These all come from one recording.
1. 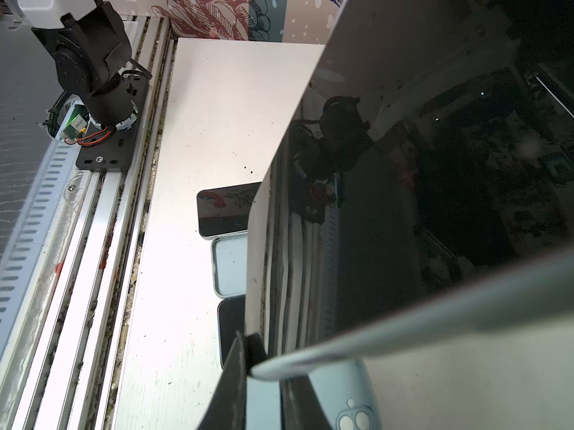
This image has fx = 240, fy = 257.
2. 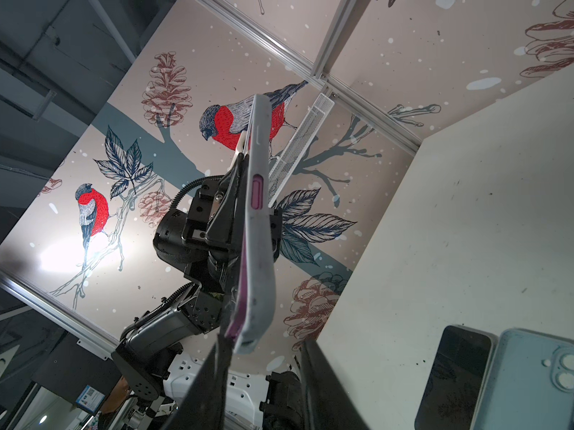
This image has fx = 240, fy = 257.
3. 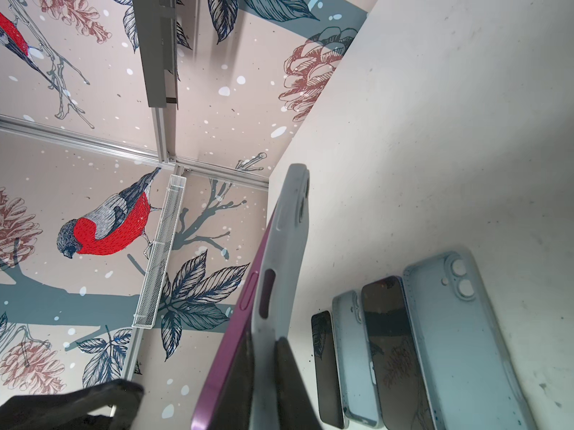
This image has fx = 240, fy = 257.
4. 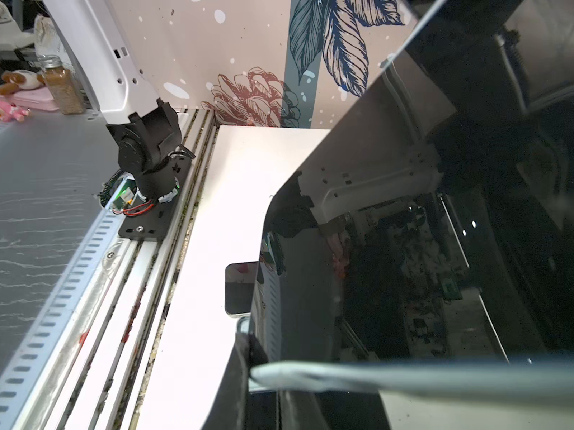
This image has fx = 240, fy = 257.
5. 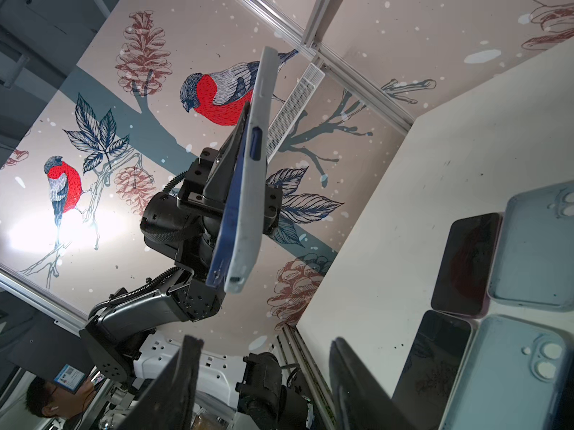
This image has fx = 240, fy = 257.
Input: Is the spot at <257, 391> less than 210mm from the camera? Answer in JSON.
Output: {"value": false}
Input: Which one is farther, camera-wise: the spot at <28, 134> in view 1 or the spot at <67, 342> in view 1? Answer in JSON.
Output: {"value": "spot at <28, 134> in view 1"}
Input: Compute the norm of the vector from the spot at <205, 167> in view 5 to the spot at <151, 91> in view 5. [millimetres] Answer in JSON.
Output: {"value_mm": 632}
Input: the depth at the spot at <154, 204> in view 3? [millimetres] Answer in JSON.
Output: {"value_mm": 832}
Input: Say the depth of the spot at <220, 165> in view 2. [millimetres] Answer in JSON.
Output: {"value_mm": 780}
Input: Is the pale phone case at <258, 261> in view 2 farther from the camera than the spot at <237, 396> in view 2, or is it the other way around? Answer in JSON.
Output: {"value": "spot at <237, 396> in view 2"}
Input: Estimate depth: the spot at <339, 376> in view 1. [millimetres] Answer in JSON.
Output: {"value_mm": 271}
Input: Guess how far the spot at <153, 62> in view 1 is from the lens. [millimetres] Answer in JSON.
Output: {"value_mm": 453}
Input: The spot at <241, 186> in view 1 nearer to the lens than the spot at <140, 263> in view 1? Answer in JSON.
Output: {"value": false}
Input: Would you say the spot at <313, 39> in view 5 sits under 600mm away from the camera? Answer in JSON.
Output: {"value": false}
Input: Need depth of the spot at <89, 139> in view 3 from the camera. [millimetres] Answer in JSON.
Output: {"value_mm": 785}
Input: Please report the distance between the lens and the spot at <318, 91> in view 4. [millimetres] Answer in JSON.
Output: {"value_mm": 630}
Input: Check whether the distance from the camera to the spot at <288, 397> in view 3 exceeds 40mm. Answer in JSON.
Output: {"value": true}
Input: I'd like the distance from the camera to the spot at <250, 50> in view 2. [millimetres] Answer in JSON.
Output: {"value_mm": 809}
